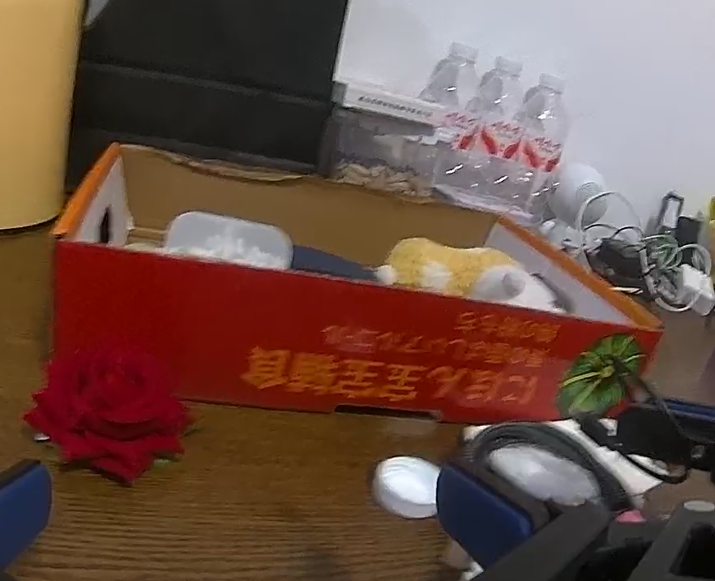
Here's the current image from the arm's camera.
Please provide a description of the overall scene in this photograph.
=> An open cardboard box with printed lettering stands on a wooden surface and holds several items, including a soft yellow and white object. A red artificial-looking rose lies in front of it, while clear plastic bottles and tangled cables are visible behind. Blue-tipped gripper parts appear at the lower edges of the view.
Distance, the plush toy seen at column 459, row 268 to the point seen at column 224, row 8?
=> 324 millimetres
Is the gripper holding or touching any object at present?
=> The gripper does not appear to be holding anything between its blue-tipped fingers.
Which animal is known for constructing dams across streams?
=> The beaver is known for constructing dams across streams.
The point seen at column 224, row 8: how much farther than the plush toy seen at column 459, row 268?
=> 102 millimetres
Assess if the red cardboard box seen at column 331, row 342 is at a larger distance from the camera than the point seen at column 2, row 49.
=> no
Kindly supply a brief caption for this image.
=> Robot gripper facing a cluttered tabletop
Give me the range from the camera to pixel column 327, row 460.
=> 252 millimetres
